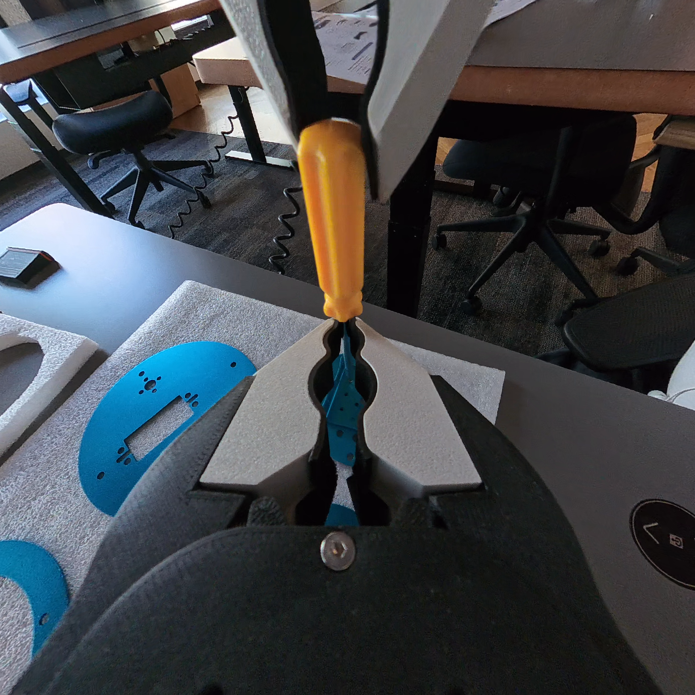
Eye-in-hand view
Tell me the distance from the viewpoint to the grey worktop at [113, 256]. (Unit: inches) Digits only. 13
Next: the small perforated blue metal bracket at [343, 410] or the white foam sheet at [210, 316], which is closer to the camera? small perforated blue metal bracket
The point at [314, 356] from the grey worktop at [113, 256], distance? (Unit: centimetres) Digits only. 34
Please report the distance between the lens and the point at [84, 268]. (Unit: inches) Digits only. 12
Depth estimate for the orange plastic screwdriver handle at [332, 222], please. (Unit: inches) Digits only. 3
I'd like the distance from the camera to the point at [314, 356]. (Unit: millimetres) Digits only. 106
